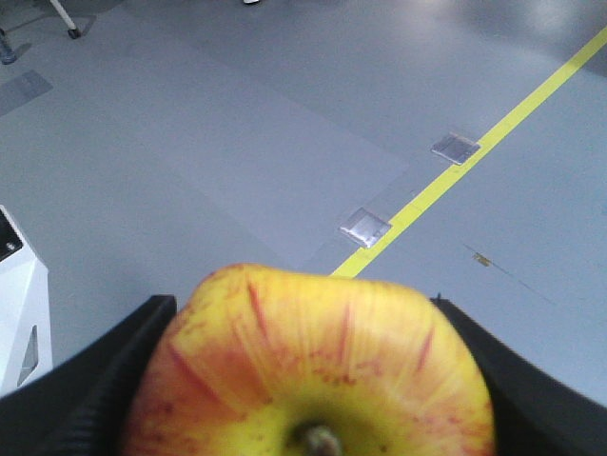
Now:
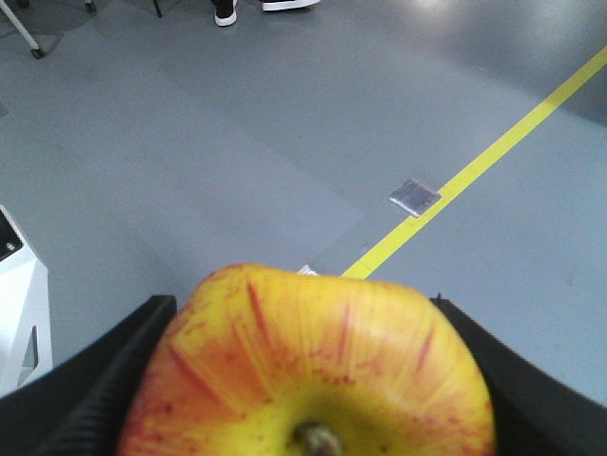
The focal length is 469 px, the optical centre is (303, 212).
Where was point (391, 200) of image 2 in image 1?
[433, 152]
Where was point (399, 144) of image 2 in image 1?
[434, 103]
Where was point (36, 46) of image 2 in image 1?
[73, 26]
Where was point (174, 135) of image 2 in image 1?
[218, 103]
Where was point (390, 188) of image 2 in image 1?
[431, 141]
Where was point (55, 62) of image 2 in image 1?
[90, 41]
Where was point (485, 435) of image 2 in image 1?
moved
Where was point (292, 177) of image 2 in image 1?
[337, 135]
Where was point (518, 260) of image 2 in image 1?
[557, 197]
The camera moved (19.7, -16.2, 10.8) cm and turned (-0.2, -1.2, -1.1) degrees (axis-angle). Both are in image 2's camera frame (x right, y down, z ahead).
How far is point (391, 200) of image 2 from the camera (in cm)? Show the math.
Match in image 1: (433, 152)
Lens distortion: small
Corrected for the turn = (433, 152) rotated by (0.2, 1.2, 1.1) degrees = (445, 153)
Disparity in x = 445 − 391 = 54 px
Pixels from centre = 445 − 303 = 142 px
Depth = (focal length × move right − pixels from centre × move ahead) / disparity = (469 × 19.7 − 142 × 10.8) / 54 = (9239.3 − 1533.6) / 54 = 7705.7 / 54 = 142.7 cm
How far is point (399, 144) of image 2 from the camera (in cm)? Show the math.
Match in image 1: (434, 103)
Lens distortion: small
Corrected for the turn = (434, 103) rotated by (0.2, 1.2, 1.1) degrees = (447, 103)
Disparity in x = 447 − 399 = 48 px
Pixels from centre = 447 − 303 = 144 px
Depth = (focal length × move right − pixels from centre × move ahead) / disparity = (469 × 19.7 − 144 × 10.8) / 48 = (9239.3 − 1555.2) / 48 = 7684.1 / 48 = 160.1 cm
